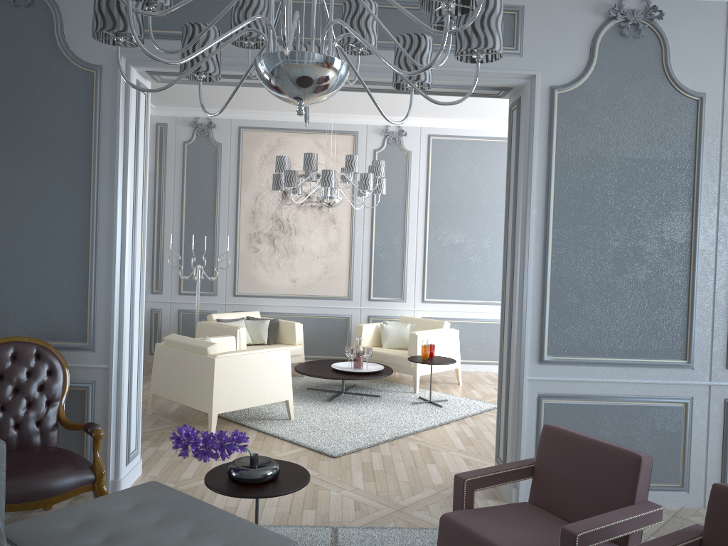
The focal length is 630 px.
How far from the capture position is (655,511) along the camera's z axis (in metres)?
2.12

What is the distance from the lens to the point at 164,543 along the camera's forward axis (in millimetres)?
1963

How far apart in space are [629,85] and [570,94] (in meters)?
0.31

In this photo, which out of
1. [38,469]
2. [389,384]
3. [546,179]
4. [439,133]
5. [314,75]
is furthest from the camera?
[439,133]

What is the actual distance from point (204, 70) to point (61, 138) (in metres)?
1.76

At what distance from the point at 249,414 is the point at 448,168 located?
353cm

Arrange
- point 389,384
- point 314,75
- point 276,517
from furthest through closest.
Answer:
point 389,384 → point 276,517 → point 314,75

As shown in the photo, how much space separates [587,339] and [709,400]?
73 cm

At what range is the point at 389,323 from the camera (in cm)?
644

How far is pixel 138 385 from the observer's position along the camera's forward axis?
136 inches

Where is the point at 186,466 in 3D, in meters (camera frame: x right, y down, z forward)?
(-1.04, 1.19, 3.68)

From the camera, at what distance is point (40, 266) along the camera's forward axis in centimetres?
318

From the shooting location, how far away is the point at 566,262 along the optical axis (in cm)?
328

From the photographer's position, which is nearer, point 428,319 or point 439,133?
point 428,319

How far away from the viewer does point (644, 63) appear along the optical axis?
3277 millimetres

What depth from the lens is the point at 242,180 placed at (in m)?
6.82

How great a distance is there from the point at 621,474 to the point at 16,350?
267cm

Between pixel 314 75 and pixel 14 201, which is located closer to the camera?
pixel 314 75

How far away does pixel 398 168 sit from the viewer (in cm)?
688

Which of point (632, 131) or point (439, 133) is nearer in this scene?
point (632, 131)

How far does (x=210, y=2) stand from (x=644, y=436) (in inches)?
125

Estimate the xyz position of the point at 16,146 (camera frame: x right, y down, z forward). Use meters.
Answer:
(-1.75, -0.58, 3.17)

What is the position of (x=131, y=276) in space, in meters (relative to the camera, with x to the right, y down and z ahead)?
(-1.21, 0.07, 3.28)
